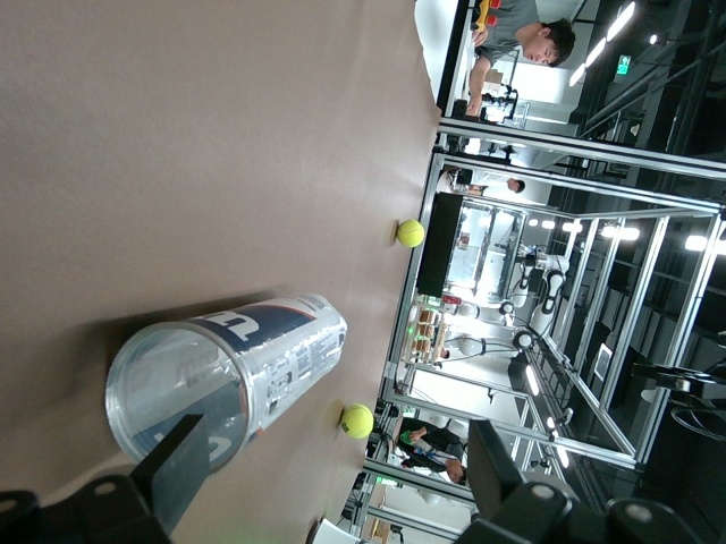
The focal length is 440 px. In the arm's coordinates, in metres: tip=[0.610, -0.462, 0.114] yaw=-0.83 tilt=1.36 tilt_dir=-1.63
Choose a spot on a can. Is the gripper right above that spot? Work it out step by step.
Can: at (238, 365)
Where the gripper would land: (75, 365)
Gap right in the picture ≈ 0.028 m
Gap up in the picture ≈ -0.020 m
Picture right, in the arm's axes = (cos(yaw), sin(yaw)) = (cos(-0.83), sin(-0.83)) = (0.675, -0.738)
Picture up, in the arm's axes = (-sin(yaw), cos(yaw)) = (0.738, 0.675)
Move = gap right × picture right + gap up × picture up = 0.028 × (0.675, -0.738) + (-0.020) × (0.738, 0.675) = (0.004, -0.034) m
Target = tip + move = (0.610, -0.462) + (0.004, -0.034) = (0.614, -0.496) m
Distance to move = √(0.004² + (-0.034)²) = 0.034 m
Lined up (within 0.02 m)? 0.034 ≥ 0.02, so no
